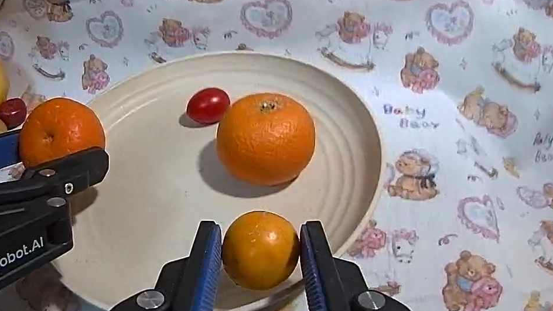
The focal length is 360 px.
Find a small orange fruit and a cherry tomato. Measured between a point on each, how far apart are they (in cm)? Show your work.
Small orange fruit: pixel (260, 249), depth ≈ 11.1 cm
Cherry tomato: pixel (208, 105), depth ≈ 22.3 cm
Offset across the image ≈ 6.5 cm
Depth offset = 22.3 - 11.1 = 11.2 cm
Distance = sqrt(offset across the image^2 + depth offset^2) = sqrt(6.5^2 + 11.2^2) = 12.9 cm
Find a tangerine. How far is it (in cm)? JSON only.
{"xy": [265, 137], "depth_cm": 16.6}
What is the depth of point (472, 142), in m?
0.215
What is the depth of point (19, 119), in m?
0.266
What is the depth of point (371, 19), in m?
0.230
